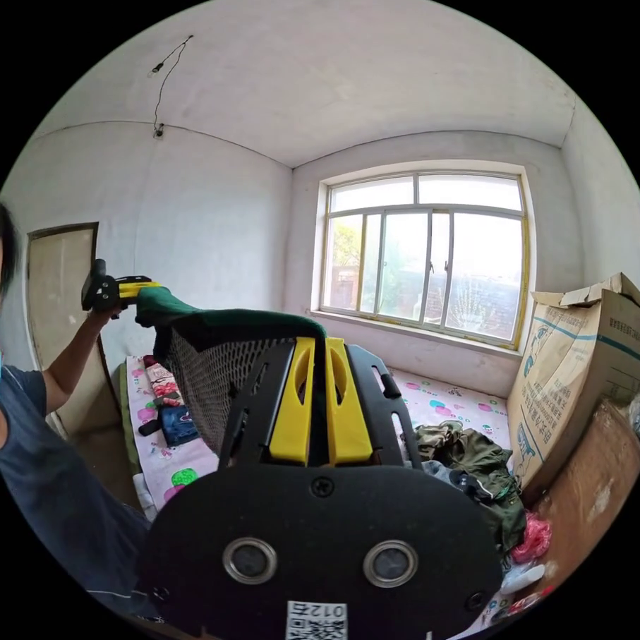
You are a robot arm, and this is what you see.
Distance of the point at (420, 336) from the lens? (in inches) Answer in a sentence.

The camera sees the point at (420, 336) at a depth of 95.9 inches.

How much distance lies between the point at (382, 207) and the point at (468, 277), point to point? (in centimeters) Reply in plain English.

Straight-line distance, the point at (382, 207) to the point at (468, 277): 170.4 centimeters.

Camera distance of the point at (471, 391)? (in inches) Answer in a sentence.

Along the camera's viewing axis, the point at (471, 391) is 77.3 inches out.

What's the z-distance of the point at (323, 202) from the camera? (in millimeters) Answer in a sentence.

From where the picture was taken, the point at (323, 202) is about 3350 millimeters away.

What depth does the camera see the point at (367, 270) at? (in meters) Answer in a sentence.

Measured from the camera, the point at (367, 270) is 3.160 meters away.

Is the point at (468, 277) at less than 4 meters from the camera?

yes

